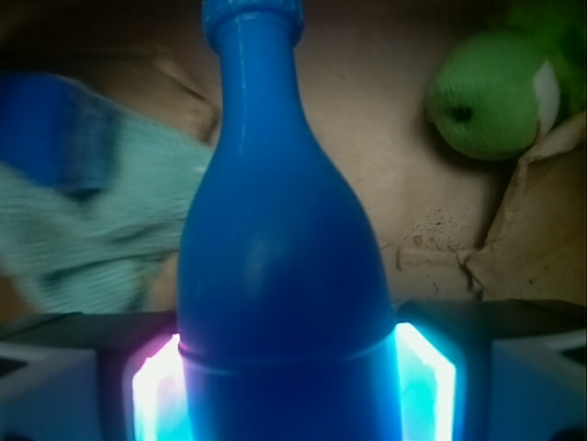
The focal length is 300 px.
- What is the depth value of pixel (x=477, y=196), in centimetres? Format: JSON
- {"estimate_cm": 10.2}
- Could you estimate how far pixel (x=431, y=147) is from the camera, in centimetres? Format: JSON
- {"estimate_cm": 10.3}
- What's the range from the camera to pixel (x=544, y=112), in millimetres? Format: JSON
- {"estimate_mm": 70}
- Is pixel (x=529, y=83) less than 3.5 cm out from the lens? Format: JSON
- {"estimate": false}
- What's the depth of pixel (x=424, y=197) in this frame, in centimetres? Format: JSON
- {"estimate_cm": 10.4}
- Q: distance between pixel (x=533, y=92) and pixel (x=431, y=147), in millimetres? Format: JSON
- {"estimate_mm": 37}
